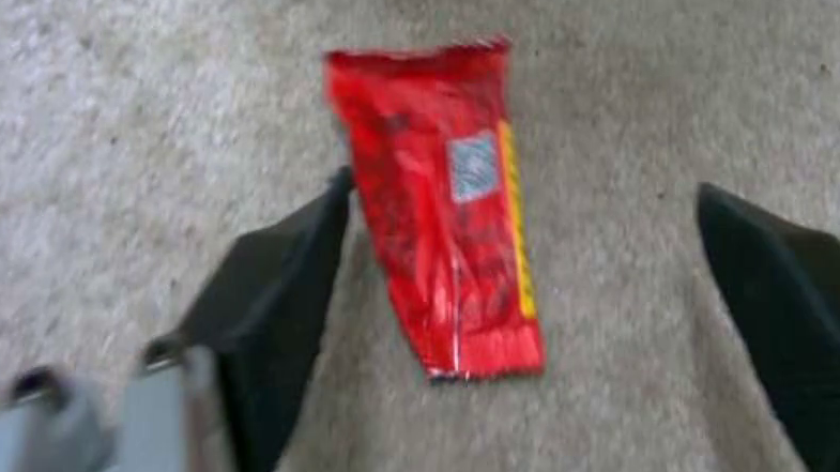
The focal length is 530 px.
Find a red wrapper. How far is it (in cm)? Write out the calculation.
Location: (424, 116)
Opposite edges: (366, 219), (520, 202)
Apparent span = sqrt((520 - 366)**2 + (219 - 202)**2) = 155 px
Real span ~ 3.9 cm
Depth = focal length * real span / apparent span = 530 * 3.9 / 155 = 13.3 cm
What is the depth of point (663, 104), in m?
0.170
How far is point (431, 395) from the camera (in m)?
0.126
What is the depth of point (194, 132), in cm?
14.3
